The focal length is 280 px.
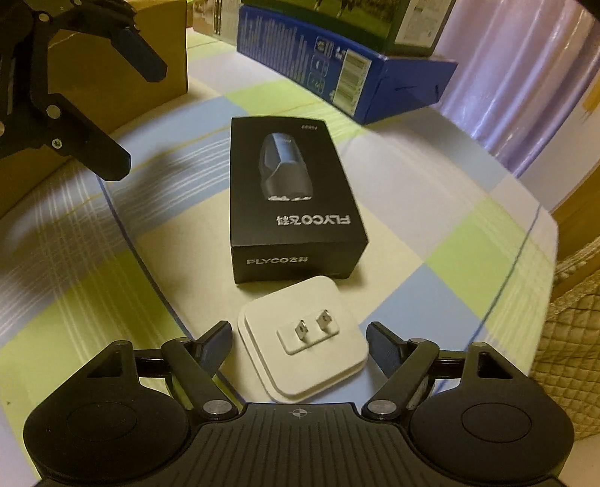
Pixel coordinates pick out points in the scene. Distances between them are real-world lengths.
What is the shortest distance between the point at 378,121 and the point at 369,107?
0.039 m

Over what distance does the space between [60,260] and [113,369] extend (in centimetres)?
15.3

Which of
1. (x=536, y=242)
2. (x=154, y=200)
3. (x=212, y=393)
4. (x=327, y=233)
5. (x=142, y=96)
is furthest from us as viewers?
(x=536, y=242)

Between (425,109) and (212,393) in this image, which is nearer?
(212,393)

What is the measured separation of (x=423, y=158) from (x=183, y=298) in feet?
0.922

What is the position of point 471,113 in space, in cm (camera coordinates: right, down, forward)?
(74.9, -63.4, 92.9)

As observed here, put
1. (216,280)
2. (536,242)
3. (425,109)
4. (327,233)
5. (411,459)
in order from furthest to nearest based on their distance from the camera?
1. (425,109)
2. (536,242)
3. (216,280)
4. (327,233)
5. (411,459)

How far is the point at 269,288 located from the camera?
176 mm

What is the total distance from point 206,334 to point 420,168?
0.877 ft

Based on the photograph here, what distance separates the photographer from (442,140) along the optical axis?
319 mm

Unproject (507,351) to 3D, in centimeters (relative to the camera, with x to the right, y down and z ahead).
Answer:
(17.6, 7.8, 17.9)

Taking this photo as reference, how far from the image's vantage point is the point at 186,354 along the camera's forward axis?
8.3cm

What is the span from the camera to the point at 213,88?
0.950 feet

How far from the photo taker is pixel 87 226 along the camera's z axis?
6.83 inches

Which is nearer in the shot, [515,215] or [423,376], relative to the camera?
[423,376]

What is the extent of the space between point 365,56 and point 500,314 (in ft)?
0.925

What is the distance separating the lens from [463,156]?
312 mm

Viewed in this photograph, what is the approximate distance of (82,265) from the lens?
6.22 inches

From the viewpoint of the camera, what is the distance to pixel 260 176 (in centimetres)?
16.2

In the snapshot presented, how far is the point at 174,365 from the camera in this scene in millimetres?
76

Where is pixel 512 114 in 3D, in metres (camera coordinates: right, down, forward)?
(0.859, -0.584, 0.768)

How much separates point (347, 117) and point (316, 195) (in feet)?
0.632

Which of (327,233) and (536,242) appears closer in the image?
(327,233)
